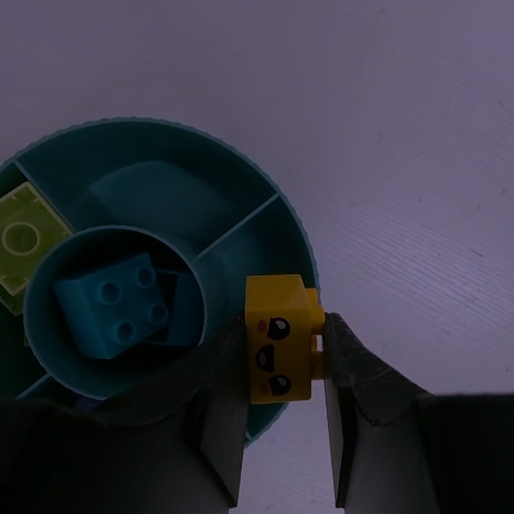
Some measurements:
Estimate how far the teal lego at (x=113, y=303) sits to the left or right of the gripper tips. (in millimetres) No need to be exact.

Left by 62 mm.

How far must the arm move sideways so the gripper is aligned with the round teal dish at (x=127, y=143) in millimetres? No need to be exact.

Left by 75 mm.

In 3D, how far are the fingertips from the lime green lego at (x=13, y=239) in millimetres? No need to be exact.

111 mm.

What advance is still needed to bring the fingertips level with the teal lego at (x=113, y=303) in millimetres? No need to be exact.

8 mm.

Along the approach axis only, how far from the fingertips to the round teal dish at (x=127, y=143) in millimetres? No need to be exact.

91 mm.

